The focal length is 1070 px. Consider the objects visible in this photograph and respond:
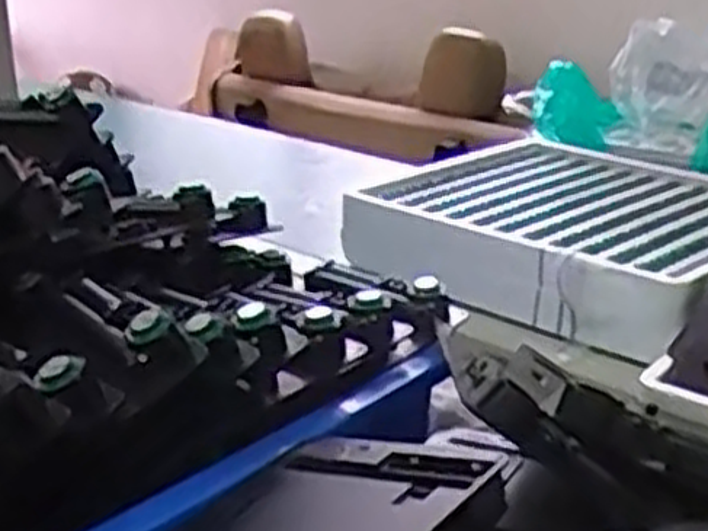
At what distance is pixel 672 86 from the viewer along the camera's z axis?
2.349 metres

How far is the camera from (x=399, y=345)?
584 millimetres

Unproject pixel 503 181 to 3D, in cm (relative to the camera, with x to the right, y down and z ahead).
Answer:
(14.1, -7.9, 101.0)

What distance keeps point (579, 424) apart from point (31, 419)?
0.825 feet

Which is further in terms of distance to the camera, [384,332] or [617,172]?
[617,172]

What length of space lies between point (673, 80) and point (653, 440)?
1996 millimetres

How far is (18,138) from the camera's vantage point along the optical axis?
0.709 metres

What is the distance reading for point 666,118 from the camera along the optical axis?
2349 mm

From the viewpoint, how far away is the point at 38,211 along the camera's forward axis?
0.545 m

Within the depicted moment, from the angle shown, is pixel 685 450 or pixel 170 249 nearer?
pixel 685 450

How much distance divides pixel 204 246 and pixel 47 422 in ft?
0.834

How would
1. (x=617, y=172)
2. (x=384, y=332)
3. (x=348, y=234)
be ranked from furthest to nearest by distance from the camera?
(x=617, y=172)
(x=348, y=234)
(x=384, y=332)

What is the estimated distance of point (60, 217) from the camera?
554 millimetres

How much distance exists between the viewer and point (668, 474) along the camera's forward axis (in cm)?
49.8

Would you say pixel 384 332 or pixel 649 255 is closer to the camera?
pixel 384 332

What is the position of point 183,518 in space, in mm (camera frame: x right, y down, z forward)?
(-69, 103, 432)

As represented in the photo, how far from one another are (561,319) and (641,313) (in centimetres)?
6.5

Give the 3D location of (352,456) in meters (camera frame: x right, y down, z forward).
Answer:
(-0.001, 0.083, 0.463)

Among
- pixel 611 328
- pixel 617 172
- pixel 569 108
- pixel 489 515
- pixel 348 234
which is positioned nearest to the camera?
pixel 489 515

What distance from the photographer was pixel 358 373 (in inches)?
21.80

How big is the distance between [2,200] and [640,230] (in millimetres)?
546

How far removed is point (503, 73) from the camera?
2859mm

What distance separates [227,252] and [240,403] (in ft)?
0.641
